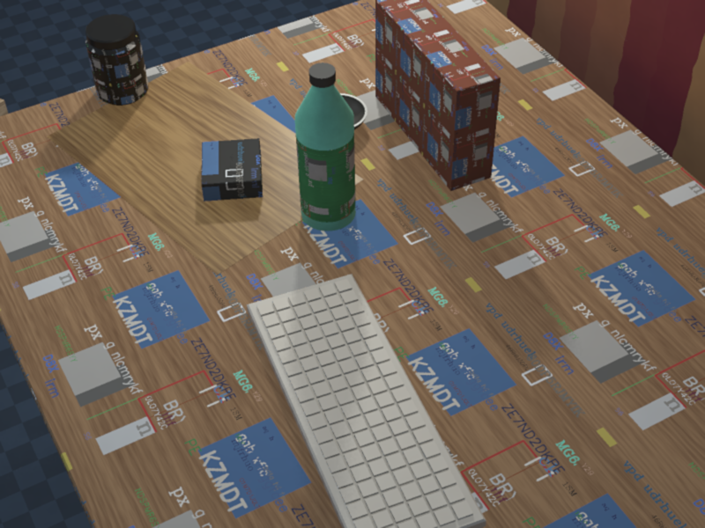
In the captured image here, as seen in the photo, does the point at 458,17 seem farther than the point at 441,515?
Yes

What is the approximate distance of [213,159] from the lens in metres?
1.44

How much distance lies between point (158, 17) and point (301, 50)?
1495mm

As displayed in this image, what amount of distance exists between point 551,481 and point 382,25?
2.132 ft

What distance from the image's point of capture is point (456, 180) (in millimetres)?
1425

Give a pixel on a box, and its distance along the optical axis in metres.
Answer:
[231, 170], 1.425 metres

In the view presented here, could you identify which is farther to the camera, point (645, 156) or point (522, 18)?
point (522, 18)

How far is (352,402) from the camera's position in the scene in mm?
1184

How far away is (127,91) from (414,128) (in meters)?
0.40

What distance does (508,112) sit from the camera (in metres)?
1.55

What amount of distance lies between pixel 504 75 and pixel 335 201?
39.8cm

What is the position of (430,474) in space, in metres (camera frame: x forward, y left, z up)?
(1.119, -0.078, -0.211)

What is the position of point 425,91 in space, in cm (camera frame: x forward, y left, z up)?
(140.7, -9.1, 21.6)

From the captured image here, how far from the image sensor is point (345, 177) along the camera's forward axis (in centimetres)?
133.4

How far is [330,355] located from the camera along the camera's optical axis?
1226 millimetres

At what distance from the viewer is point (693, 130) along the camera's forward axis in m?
1.51

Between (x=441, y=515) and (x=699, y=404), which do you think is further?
(x=699, y=404)

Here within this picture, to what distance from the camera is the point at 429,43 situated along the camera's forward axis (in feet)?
4.55
